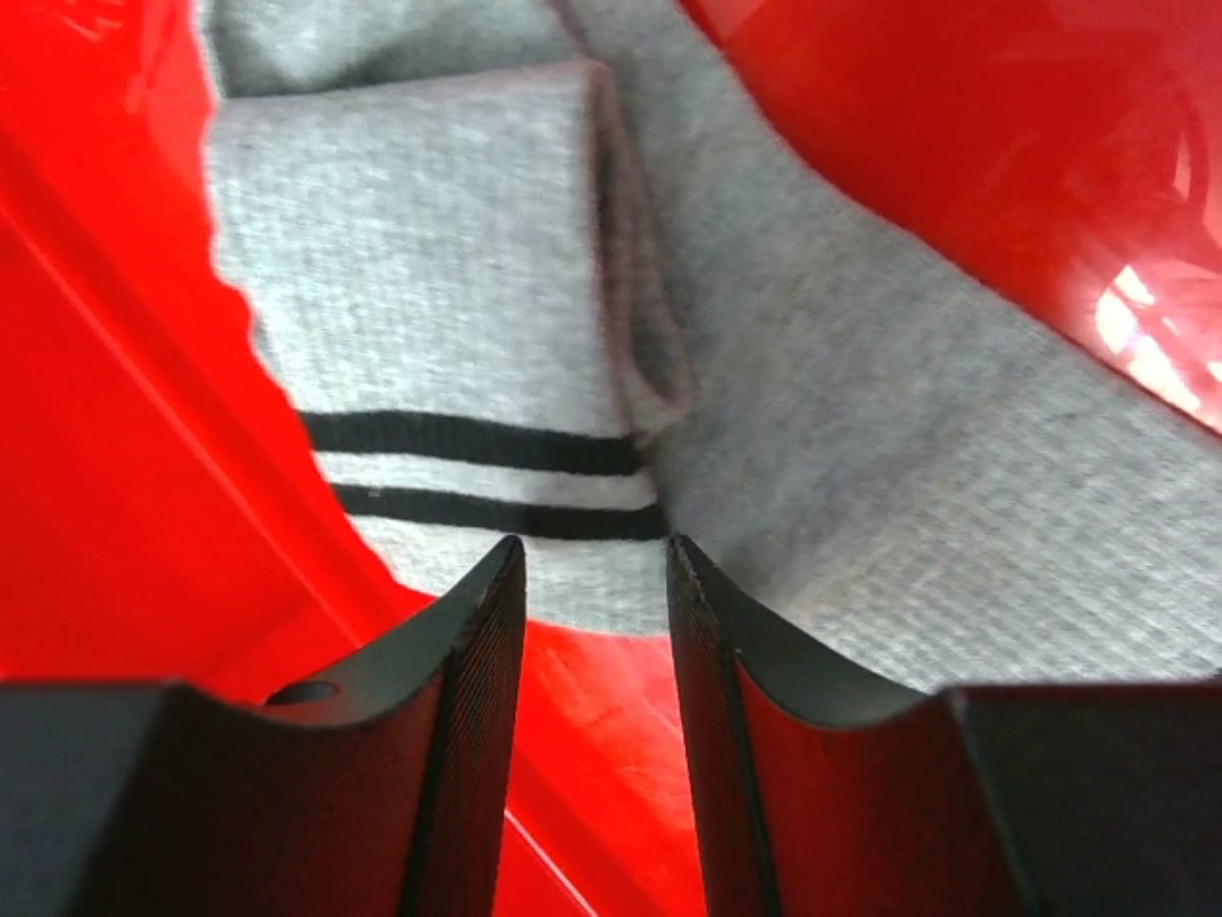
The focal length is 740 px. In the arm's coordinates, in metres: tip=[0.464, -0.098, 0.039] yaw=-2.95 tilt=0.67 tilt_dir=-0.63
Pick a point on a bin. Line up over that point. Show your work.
Bin: pixel (134, 440)
Spot straight below the gripper: (597, 556)
Error right in the image ≈ -0.158 m
Error up in the image ≈ -0.005 m (measured in the arm's xy plane; from this camera angle, the point appears above the landing spot)
Image right, in the arm's axes = (cos(yaw), sin(yaw)) = (cos(-2.95), sin(-2.95)) = (-0.982, -0.190)
Image up, in the arm's axes = (-sin(yaw), cos(yaw)) = (0.190, -0.982)
Move = error right · image right + error up · image up = -0.158 · (-0.982, -0.190) + (-0.005) · (0.190, -0.982) = (0.154, 0.035) m
Target = tip + move = (0.464, -0.098) + (0.154, 0.035) = (0.618, -0.063) m
Length of the move = √(0.154² + 0.035²) = 0.158 m
Lined up to begin with (within 0.02 m)? 0.158 ≥ 0.02, so no
